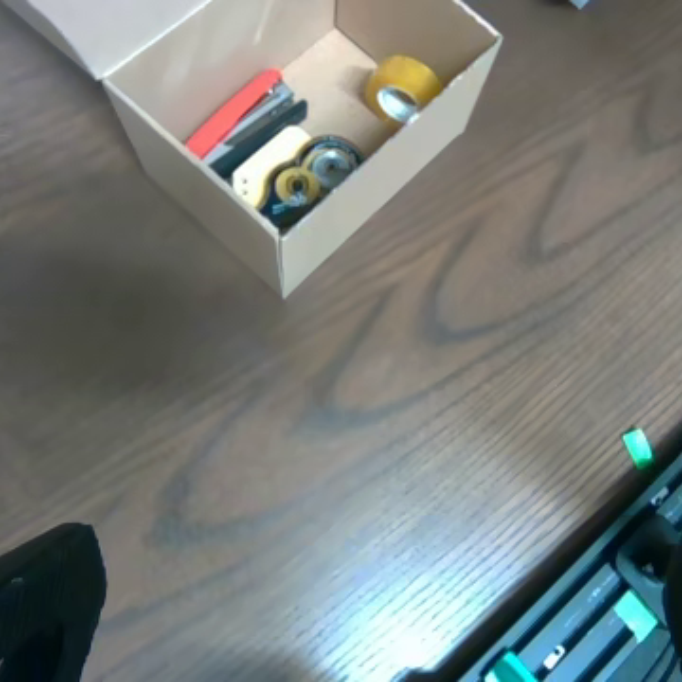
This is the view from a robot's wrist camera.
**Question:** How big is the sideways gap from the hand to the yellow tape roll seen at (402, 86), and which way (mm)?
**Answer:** 15mm to the right

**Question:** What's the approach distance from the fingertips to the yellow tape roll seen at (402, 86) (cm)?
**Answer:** ~37.5cm

